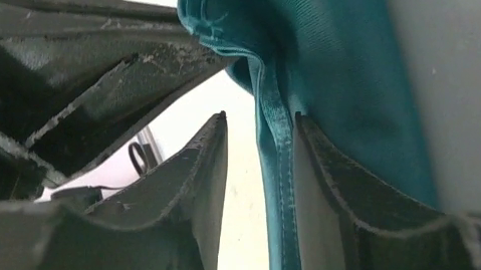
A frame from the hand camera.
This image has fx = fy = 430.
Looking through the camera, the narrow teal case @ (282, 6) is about 0.126 m away.
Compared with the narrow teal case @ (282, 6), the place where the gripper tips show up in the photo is lower.
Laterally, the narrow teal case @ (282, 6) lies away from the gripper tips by 0.007 m right.
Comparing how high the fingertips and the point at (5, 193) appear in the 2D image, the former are higher.
